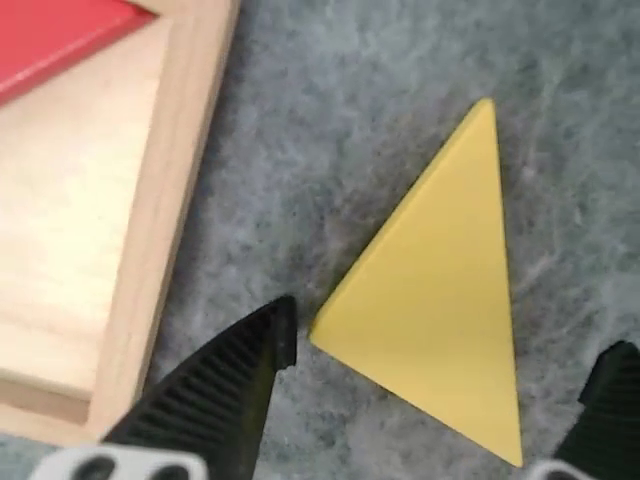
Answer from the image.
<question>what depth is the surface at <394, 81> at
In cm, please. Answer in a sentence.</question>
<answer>Looking through the camera, the surface at <394, 81> is about 10.1 centimetres away.</answer>
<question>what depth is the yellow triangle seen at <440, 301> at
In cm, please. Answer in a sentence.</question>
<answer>Looking through the camera, the yellow triangle seen at <440, 301> is about 11.1 centimetres away.</answer>
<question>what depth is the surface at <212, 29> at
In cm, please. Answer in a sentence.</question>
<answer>Looking through the camera, the surface at <212, 29> is about 9.0 centimetres away.</answer>
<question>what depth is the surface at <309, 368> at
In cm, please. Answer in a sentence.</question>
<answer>Looking through the camera, the surface at <309, 368> is about 12.8 centimetres away.</answer>
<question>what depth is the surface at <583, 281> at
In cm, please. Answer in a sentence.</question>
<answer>Looking through the camera, the surface at <583, 281> is about 11.6 centimetres away.</answer>
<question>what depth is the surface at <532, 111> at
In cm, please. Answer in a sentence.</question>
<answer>Looking through the camera, the surface at <532, 111> is about 10.2 centimetres away.</answer>
